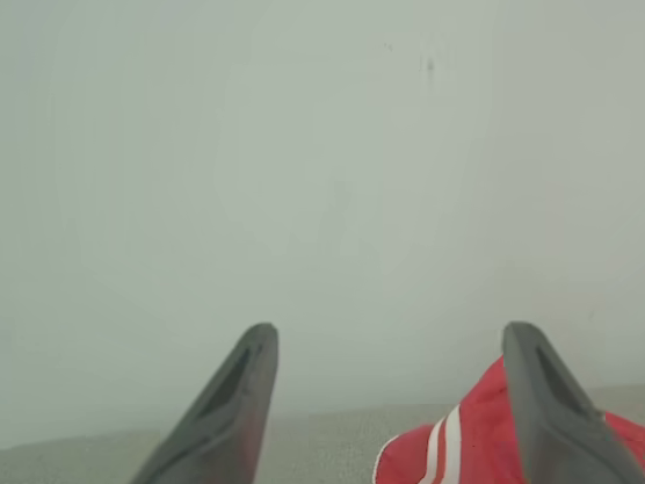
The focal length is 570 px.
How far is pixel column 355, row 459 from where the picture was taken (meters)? About 0.348m.
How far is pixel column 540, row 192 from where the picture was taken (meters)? About 0.519m.
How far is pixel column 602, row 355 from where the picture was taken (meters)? About 0.555m.
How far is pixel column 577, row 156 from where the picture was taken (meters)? About 0.513m.
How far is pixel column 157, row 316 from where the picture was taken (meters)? About 0.546m.
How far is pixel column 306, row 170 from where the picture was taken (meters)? About 0.518m.
